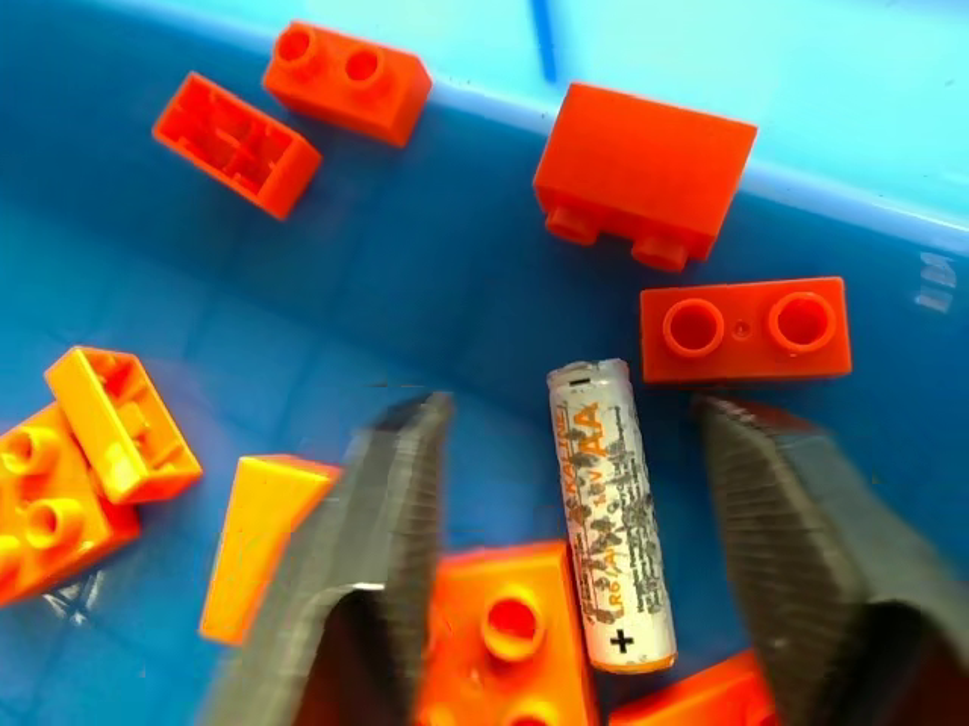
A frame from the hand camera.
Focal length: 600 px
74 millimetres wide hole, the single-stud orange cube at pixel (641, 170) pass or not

yes

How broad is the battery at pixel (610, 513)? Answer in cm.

1.5 centimetres

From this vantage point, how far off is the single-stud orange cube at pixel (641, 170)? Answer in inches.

3.9 inches

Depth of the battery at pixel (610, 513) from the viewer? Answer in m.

0.100 metres

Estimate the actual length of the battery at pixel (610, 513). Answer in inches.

2.0 inches

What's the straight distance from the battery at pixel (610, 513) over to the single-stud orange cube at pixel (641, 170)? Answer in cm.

5.7 centimetres

